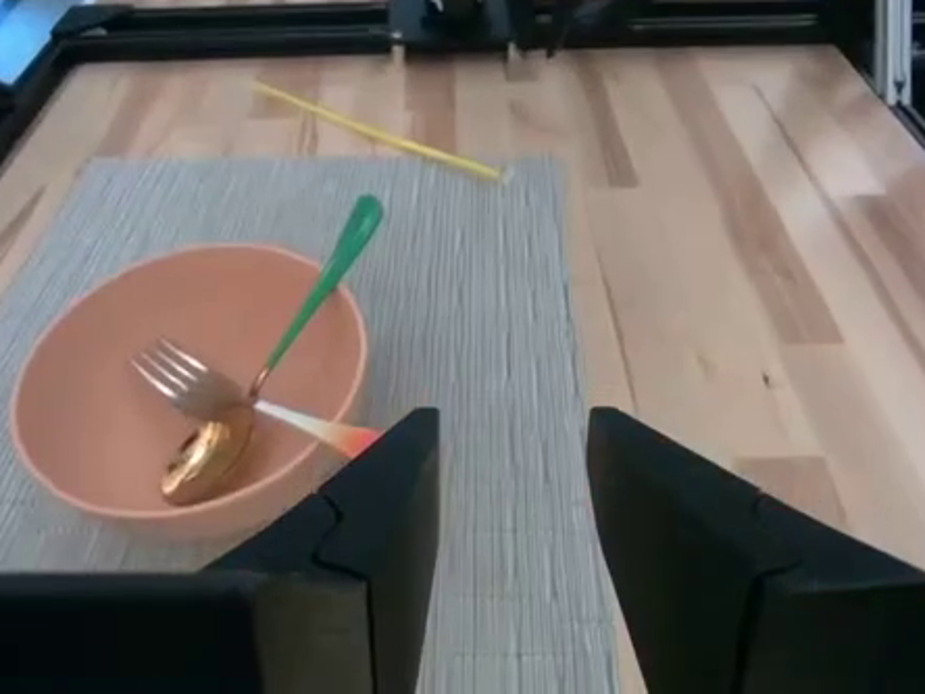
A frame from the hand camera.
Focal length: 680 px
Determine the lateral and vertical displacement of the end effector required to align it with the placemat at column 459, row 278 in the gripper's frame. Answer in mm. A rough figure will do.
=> Left by 10 mm, down by 63 mm
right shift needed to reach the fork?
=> No
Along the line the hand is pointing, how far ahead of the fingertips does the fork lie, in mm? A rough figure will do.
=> 204 mm
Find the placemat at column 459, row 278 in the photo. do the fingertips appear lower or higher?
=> Lower
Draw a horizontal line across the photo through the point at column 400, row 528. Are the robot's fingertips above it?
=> Yes
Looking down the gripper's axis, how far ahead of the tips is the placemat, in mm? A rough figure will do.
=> 317 mm
